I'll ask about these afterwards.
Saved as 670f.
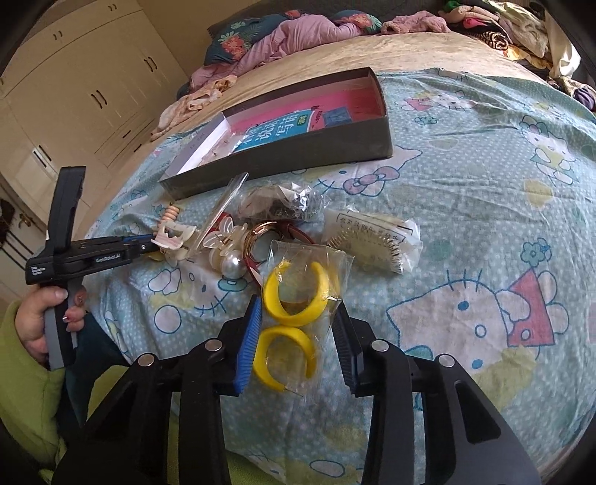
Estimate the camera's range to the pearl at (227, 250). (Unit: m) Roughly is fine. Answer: 0.17 m
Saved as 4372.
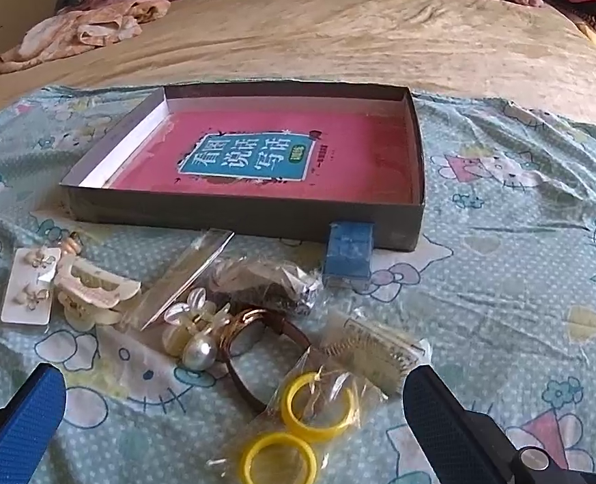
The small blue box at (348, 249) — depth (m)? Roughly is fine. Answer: 0.27 m
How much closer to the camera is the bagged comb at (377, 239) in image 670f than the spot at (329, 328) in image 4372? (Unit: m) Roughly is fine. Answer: 0.11 m
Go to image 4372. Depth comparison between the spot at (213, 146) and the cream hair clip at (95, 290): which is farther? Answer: the spot at (213, 146)
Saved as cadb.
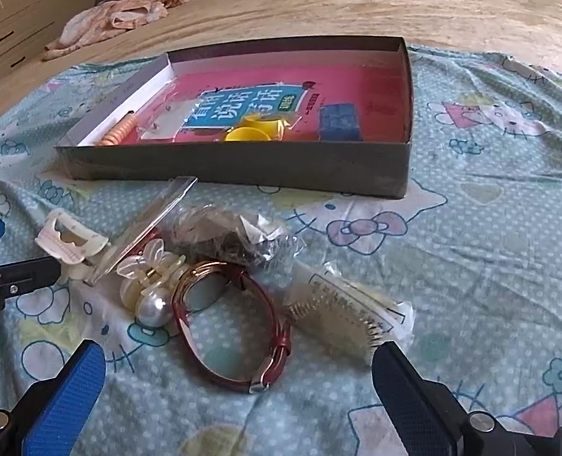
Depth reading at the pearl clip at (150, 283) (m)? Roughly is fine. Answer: 0.19 m
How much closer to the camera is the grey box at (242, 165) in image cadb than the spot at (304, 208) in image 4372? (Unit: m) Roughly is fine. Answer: 0.05 m
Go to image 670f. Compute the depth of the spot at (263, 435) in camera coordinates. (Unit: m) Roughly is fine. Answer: 0.10 m
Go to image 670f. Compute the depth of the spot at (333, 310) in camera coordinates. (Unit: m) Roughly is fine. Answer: 0.11 m
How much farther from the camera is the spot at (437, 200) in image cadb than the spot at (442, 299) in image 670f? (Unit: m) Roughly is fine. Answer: 0.11 m
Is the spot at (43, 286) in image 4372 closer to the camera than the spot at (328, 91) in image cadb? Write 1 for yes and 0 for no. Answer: 1
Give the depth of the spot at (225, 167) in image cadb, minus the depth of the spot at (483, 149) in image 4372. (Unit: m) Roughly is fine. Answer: -0.16 m
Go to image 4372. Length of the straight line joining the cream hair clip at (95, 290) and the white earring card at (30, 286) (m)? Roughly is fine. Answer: 0.06 m
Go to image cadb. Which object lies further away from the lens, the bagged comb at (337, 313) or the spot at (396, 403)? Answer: the bagged comb at (337, 313)
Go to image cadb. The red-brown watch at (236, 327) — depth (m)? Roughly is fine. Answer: 0.18 m
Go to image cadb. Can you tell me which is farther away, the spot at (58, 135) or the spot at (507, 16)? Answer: the spot at (507, 16)
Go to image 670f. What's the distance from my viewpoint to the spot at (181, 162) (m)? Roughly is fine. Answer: 0.32 m
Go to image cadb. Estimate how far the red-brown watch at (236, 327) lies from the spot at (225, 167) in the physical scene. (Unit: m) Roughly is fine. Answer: 0.12 m
